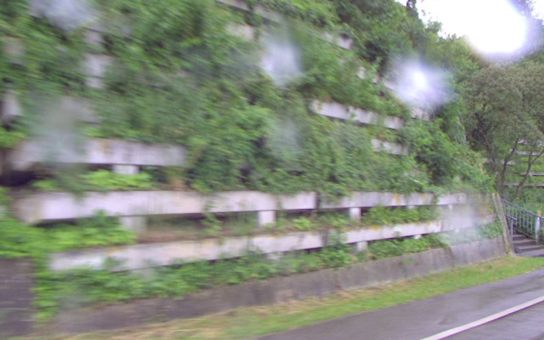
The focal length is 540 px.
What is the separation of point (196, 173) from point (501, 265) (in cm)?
968

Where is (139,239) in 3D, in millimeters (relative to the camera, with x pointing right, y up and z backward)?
(-1513, -759, -6010)

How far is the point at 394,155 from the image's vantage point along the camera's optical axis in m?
12.1

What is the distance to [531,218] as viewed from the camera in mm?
22170

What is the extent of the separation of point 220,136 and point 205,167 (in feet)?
1.49

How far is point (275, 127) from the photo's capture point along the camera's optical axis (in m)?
7.83

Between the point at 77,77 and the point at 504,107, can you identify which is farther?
the point at 504,107

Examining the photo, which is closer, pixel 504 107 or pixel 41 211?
pixel 41 211

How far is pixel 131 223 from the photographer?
19.9ft

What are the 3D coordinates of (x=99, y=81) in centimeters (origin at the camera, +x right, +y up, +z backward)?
(-216, 107, -664)

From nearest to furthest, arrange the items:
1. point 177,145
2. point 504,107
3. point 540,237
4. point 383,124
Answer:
point 177,145
point 383,124
point 540,237
point 504,107

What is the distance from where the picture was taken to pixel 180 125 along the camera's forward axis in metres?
6.87

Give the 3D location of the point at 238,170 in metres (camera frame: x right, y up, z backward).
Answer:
(-0.50, -0.01, -8.03)

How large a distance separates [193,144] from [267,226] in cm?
182

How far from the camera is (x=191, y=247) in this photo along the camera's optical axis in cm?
653

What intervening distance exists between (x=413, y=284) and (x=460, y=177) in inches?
250

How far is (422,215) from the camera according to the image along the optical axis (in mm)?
11826

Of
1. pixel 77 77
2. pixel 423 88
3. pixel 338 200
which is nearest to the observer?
pixel 77 77

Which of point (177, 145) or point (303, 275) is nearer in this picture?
point (177, 145)

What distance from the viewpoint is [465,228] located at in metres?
14.0

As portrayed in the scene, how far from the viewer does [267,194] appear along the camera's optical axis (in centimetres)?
789

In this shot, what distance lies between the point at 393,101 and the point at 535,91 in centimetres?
1482

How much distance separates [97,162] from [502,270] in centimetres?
977
